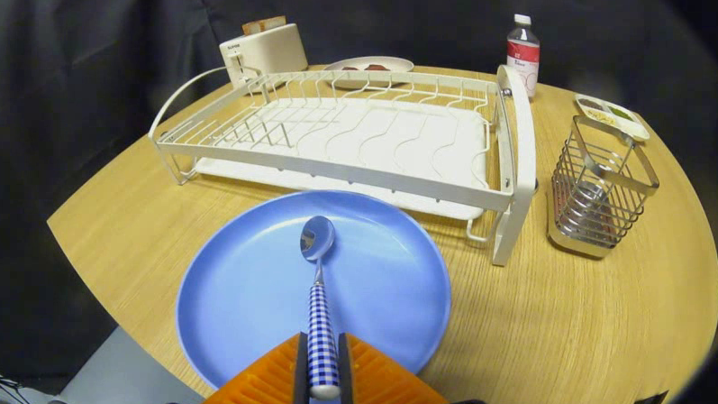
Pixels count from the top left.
Prompt: depth from camera for the bottle at column 522, row 54
(Unit: cm) Answer in JSON.
Response: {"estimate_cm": 37.7}

Prompt: Of the cream toaster at column 265, row 50 and the white dish rack at column 348, row 139, which sits deeper in the scene? Answer in JSON.
Response: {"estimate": "cream toaster"}

Prompt: I'm trying to tell which is farther from the camera, the spot at pixel column 323, row 46 or the spot at pixel column 440, row 287. Answer in JSON.
Response: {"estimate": "spot at pixel column 323, row 46"}

Prompt: the blue plate at column 249, row 288 further than 30 cm from cam
Answer in JSON.
Response: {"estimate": false}

Prompt: in the picture how much farther away the spot at pixel column 559, row 181 is than the spot at pixel column 218, row 346
(Unit: cm) Answer in JSON.
Response: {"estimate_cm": 6.6}

Prompt: For this image, is the spot at pixel column 549, row 311 less than 24 cm away from the camera? Answer in JSON.
Response: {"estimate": true}

Prompt: Is it more than 8.7 cm from the camera to the spot at pixel column 232, row 326? Answer in JSON.
Response: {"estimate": true}

